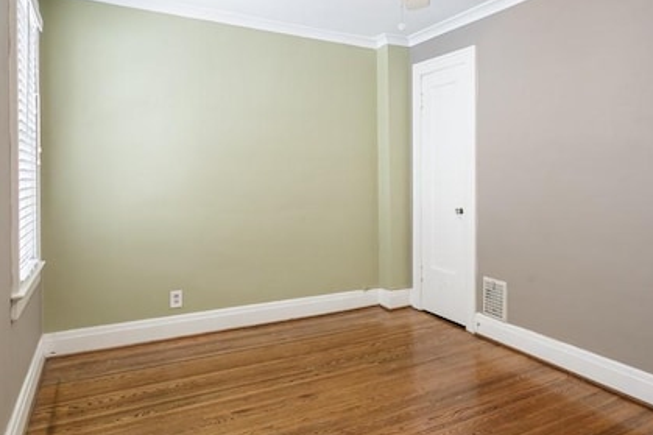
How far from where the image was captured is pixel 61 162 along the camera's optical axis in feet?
11.2

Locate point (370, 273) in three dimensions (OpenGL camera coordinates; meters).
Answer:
(0.41, -0.50, -4.46)

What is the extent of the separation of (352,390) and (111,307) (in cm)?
184

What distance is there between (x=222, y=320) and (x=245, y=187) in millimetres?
1029

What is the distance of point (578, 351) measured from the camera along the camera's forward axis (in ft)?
9.21

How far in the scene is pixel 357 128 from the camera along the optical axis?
431 cm

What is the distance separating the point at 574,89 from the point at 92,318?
3.49 meters

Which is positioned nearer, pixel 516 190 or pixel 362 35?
pixel 516 190

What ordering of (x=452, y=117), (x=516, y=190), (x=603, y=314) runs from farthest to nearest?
1. (x=452, y=117)
2. (x=516, y=190)
3. (x=603, y=314)

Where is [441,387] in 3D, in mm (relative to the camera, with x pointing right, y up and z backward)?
(667, -963, -2783)

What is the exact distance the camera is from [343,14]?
3.63m

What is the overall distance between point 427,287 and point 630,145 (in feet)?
7.12

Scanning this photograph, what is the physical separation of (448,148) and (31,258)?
9.43 ft

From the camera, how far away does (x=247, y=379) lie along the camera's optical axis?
3.06 metres

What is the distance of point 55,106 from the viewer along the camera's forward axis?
11.1 ft

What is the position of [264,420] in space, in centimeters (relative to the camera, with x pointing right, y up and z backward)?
(-29, -100, -257)

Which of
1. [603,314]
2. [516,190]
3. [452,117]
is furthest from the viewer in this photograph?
[452,117]

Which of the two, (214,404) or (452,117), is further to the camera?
(452,117)

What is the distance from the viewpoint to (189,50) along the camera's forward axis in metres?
3.67

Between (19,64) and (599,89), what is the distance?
3004 millimetres

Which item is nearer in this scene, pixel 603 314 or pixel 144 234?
pixel 603 314

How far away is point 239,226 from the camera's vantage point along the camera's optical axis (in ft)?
12.9

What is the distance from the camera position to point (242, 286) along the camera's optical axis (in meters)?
3.98
